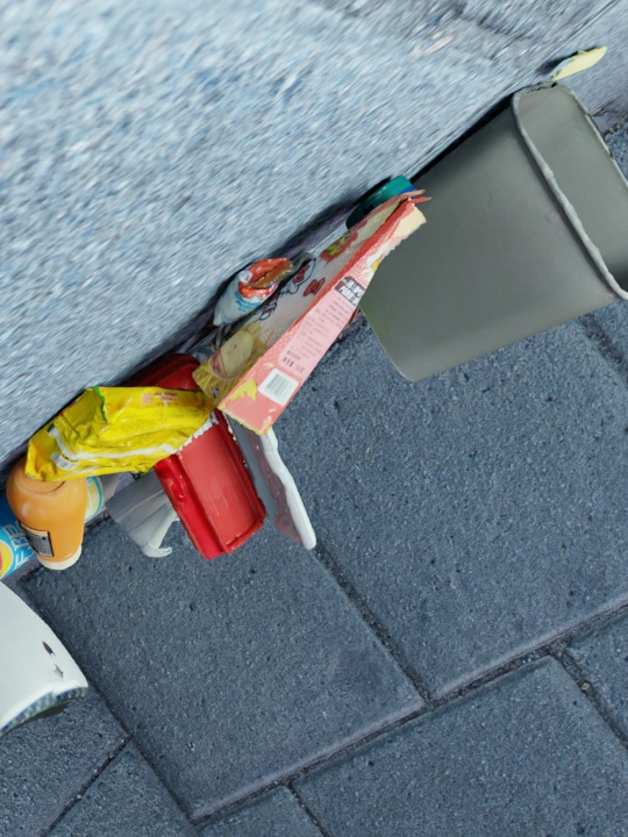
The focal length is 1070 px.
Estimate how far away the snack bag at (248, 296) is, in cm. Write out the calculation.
Opposite edges: (214, 326), (283, 257)
Physical size ≈ 7.1 cm
Apparent size = √((283 - 214)² + (326 - 257)²) = 98 px
Depth = focal length · physical size / apparent size = 1070 · 7.1 / 98 = 77.5 cm
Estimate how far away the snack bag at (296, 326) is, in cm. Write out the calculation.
Opposite edges: (218, 407), (426, 199)
Physical size ≈ 21.5 cm
Apparent size = √((426 - 218)² + (407 - 199)²) = 294 px
Depth = focal length · physical size / apparent size = 1070 · 21.5 / 294 = 78.2 cm
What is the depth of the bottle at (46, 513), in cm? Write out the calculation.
Opposite edges: (21, 459), (65, 568)
Physical size ≈ 10.2 cm
Apparent size = √((65 - 21)² + (568 - 459)²) = 118 px
Depth = focal length · physical size / apparent size = 1070 · 10.2 / 118 = 92.5 cm
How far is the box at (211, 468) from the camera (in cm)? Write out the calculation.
Opposite edges: (108, 508), (304, 510)
Physical size ≈ 17.0 cm
Apparent size = √((304 - 108)² + (510 - 508)²) = 196 px
Depth = focal length · physical size / apparent size = 1070 · 17.0 / 196 = 92.8 cm
